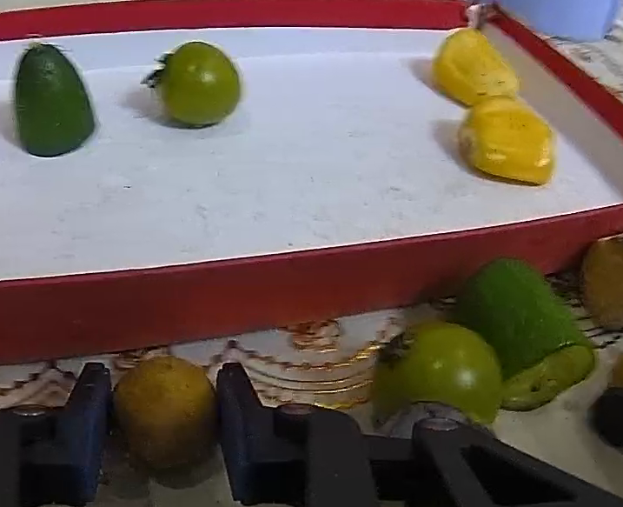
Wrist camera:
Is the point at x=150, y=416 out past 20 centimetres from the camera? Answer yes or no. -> no
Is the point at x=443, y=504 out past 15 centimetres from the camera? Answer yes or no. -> no
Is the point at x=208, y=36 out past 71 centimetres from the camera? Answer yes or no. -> no
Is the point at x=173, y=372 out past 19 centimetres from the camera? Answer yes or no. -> no
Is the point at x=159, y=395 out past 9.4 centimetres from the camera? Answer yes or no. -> yes
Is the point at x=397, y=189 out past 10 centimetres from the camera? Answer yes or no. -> yes
